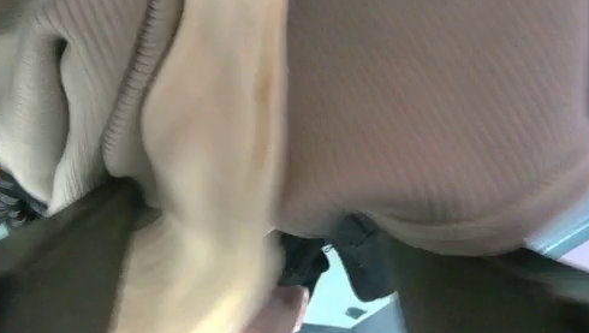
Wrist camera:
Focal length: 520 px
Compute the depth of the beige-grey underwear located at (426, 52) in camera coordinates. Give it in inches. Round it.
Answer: 3 inches
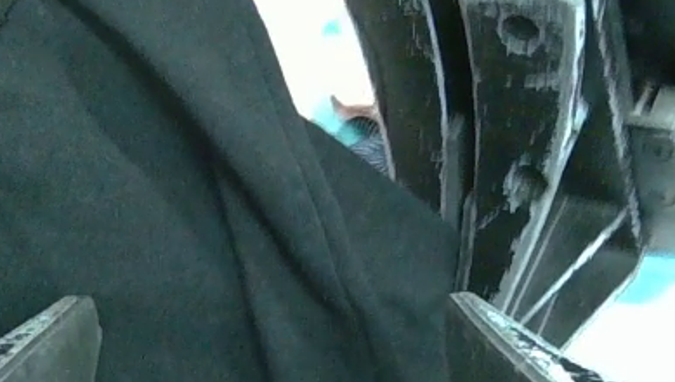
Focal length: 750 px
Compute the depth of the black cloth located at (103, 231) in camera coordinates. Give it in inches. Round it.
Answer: 5 inches
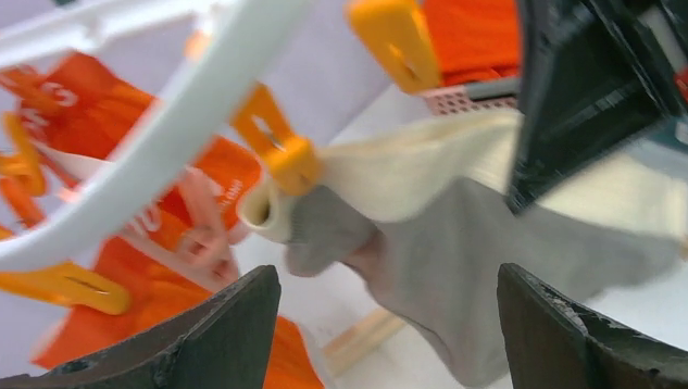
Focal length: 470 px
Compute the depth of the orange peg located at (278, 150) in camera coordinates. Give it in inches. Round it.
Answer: 7 inches
